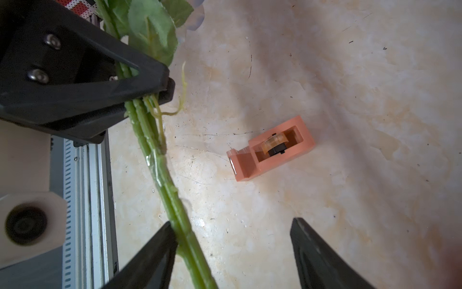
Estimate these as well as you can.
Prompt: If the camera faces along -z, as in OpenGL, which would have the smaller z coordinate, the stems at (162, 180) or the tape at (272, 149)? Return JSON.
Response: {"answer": "the tape"}

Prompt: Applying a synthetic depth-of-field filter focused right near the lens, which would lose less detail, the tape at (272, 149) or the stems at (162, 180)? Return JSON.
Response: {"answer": "the stems"}

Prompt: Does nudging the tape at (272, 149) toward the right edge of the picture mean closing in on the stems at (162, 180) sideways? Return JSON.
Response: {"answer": "no"}

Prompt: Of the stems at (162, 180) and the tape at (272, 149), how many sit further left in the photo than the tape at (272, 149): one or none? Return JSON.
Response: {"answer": "one"}

